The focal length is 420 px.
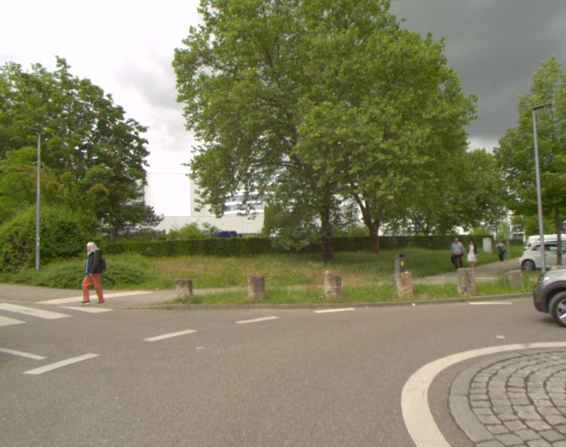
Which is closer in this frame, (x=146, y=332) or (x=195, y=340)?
(x=195, y=340)

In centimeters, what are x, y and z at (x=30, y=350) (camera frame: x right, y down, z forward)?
(-417, 214, 729)

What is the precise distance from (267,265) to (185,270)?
4.34 metres

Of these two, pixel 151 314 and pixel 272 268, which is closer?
pixel 151 314

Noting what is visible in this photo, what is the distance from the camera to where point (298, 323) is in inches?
358

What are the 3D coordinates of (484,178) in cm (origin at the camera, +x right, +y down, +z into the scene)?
(2054, -447, 4186)

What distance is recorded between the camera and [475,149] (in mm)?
44312

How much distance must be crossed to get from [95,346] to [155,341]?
0.96m

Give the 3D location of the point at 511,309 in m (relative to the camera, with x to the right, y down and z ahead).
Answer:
(5.30, 1.98, 9.31)

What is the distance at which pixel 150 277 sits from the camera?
57.0ft

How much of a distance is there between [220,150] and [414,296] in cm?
1604

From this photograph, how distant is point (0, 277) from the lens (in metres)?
19.9

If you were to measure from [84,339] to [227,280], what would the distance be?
931 cm

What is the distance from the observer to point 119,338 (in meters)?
8.04

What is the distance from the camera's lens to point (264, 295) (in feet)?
36.1

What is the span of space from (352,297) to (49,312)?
26.0ft

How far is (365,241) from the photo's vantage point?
1553 inches

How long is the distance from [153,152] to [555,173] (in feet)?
95.0

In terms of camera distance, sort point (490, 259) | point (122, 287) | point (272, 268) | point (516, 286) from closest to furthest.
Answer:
point (516, 286) < point (122, 287) < point (272, 268) < point (490, 259)

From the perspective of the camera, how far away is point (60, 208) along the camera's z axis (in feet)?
65.4

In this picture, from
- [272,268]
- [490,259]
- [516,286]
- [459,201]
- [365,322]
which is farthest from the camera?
[459,201]

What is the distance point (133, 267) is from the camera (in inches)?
701

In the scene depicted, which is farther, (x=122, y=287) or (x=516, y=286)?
(x=122, y=287)
